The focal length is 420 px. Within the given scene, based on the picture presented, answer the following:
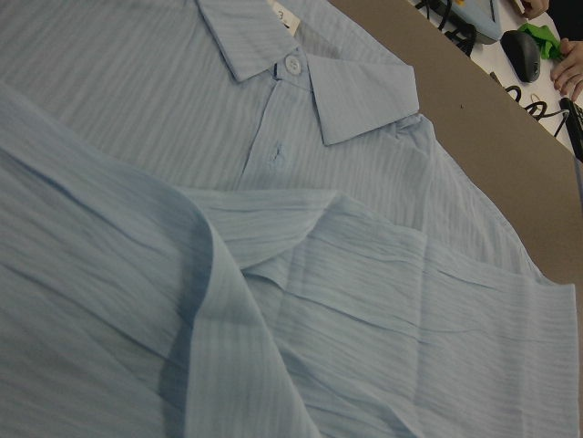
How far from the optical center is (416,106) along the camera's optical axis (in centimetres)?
31.3

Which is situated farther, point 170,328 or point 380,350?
point 380,350

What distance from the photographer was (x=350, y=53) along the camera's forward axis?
302 mm

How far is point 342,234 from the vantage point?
23.8cm

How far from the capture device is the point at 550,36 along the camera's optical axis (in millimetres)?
916

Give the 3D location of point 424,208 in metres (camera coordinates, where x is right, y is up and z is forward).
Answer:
(0.091, 0.006, 0.291)

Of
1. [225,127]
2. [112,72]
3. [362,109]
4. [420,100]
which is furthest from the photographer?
[420,100]

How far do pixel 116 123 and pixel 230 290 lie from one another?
89 mm

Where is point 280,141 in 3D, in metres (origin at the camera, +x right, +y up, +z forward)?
(-0.007, 0.042, 0.236)

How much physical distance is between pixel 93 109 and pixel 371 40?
0.221 m

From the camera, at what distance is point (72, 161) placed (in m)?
0.166

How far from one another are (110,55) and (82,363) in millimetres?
135

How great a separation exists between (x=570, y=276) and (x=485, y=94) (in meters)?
0.192

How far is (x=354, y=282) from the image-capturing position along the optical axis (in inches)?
9.14

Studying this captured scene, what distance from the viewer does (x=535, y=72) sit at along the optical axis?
78.4 centimetres

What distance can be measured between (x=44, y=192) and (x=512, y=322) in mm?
304

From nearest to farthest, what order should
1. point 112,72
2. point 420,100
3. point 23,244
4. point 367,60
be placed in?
point 23,244 < point 112,72 < point 367,60 < point 420,100

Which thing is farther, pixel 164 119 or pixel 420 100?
pixel 420 100

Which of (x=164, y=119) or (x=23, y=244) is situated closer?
(x=23, y=244)

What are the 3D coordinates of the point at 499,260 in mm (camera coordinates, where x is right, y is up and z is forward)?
(160, -33, 326)

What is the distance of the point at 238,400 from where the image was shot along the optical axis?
6.58 inches

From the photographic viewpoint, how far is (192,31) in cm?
22.7

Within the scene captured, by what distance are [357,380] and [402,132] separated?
0.176 m
